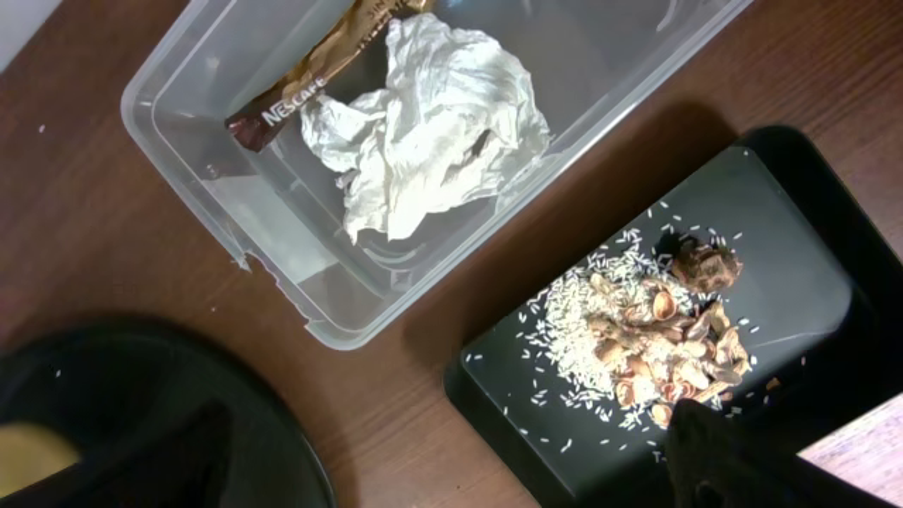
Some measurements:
(1) Given the gripper's current pointing direction, how far ahead of the fingertips is the black tray @ column 813, row 294? (in millimeters)
Solution: 199
(2) how much the gripper must go left-right, up-down and front-back for touching the brown wrapper? (in millimeters) Positive means left and up and forward.
Solution: (127, 23, 234)
(3) Work out how far left or right the black tray @ column 813, row 294 is from the claw. (in millimeters) Use signs: + is left.
Solution: -248
